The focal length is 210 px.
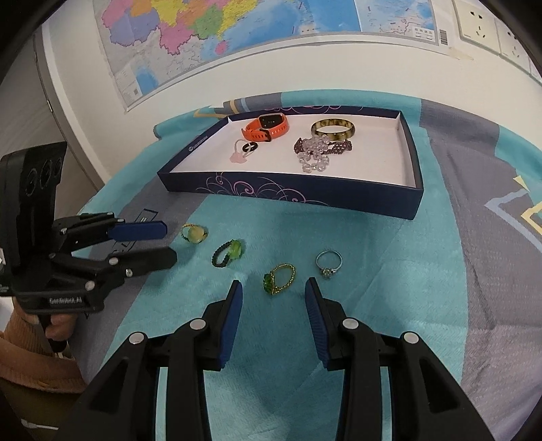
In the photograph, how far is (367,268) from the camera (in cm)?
12.6

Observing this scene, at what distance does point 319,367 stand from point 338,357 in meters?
0.04

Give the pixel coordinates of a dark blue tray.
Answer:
(305,193)

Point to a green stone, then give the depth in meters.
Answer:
[229,253], 0.151 meters

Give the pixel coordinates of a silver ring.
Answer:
(329,263)

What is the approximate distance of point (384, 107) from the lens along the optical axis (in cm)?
25.9

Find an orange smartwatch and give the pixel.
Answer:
[268,127]

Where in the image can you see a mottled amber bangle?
(334, 129)

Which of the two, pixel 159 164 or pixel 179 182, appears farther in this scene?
pixel 159 164

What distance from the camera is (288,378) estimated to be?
94 millimetres

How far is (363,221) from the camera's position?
0.15 meters

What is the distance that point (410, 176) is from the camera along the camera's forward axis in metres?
0.16

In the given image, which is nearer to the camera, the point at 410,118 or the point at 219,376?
the point at 219,376

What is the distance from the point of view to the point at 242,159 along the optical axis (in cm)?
25.7

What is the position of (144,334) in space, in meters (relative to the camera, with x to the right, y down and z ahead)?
(-0.052, 0.041, 0.065)

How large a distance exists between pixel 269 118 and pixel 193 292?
276mm

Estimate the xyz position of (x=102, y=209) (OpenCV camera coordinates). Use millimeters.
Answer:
(-335, -48, 305)

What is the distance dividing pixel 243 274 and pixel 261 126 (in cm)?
26.2

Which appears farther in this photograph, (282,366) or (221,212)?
(221,212)

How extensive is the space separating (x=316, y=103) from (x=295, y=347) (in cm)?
36.5

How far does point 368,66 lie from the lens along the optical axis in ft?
0.77

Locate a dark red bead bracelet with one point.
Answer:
(339,146)

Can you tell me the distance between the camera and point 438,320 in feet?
0.29
